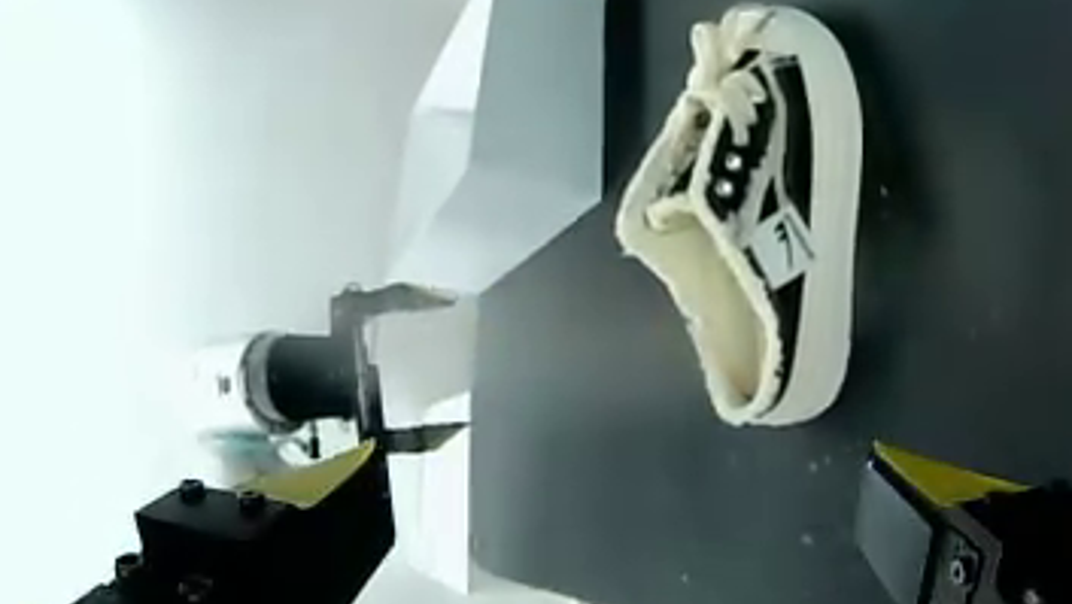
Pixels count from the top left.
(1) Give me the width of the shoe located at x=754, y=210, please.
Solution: 14.0 cm, roughly.
